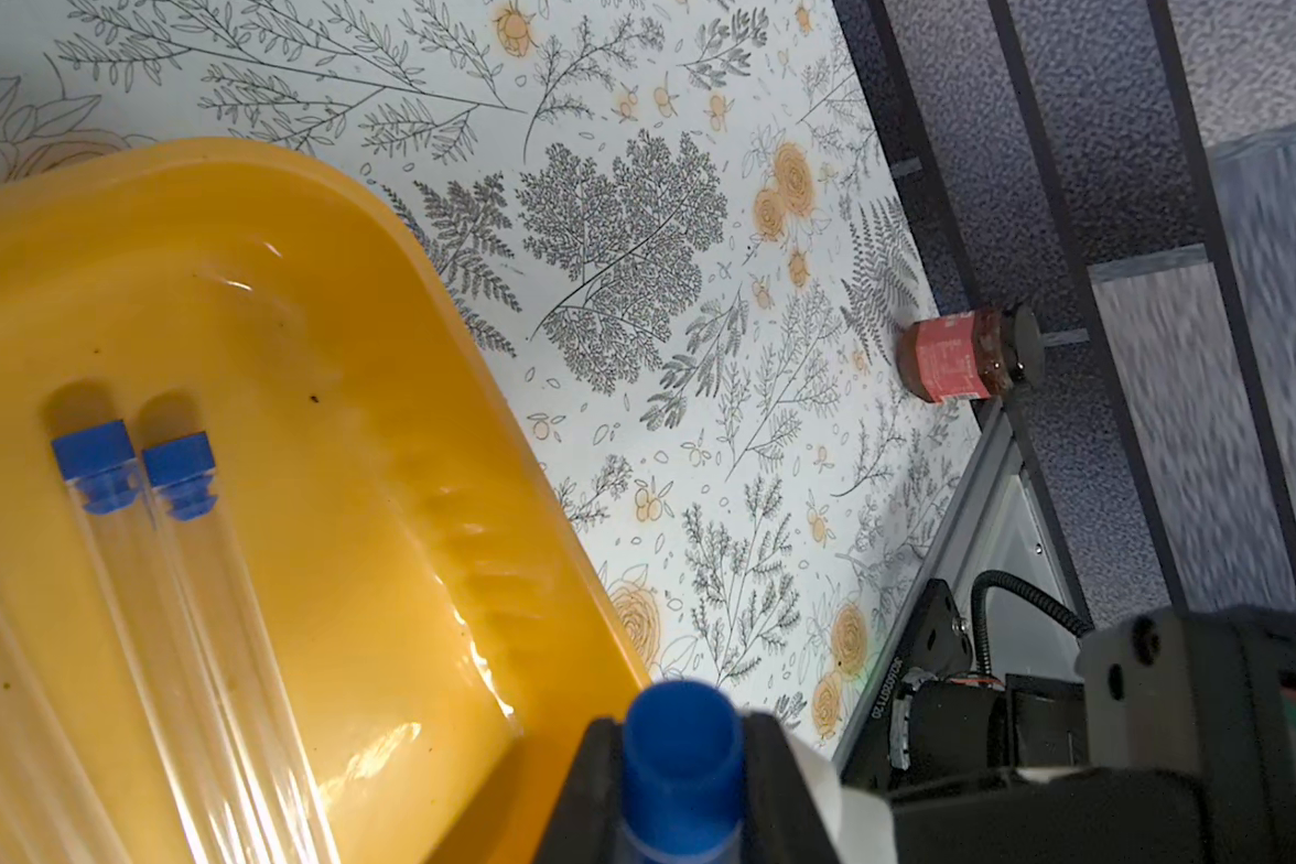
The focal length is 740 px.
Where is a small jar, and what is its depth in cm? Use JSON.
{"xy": [972, 354], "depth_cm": 49.3}
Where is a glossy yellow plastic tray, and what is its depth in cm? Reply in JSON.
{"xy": [186, 285], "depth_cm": 21.6}
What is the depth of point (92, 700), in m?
0.19
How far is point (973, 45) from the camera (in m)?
0.57
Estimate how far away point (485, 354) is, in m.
0.29
